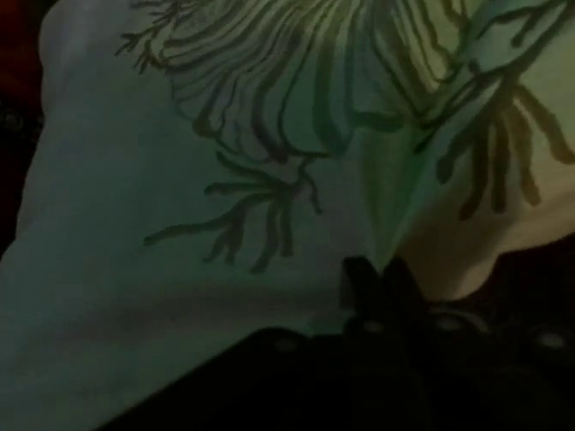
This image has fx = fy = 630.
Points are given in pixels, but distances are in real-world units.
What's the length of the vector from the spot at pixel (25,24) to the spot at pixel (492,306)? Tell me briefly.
Best guess: 20.2 in.
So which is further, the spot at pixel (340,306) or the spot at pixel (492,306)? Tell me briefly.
The spot at pixel (492,306) is further.
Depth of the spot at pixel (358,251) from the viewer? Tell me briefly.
6.2 in, roughly.
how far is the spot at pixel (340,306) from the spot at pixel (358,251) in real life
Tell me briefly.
That's roughly 0.6 in.
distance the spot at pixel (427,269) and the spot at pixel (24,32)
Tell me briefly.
Best guess: 23.2 in.
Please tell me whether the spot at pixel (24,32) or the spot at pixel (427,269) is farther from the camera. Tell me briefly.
The spot at pixel (24,32) is further away.
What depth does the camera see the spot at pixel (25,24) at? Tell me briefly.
It's about 24.6 in away.
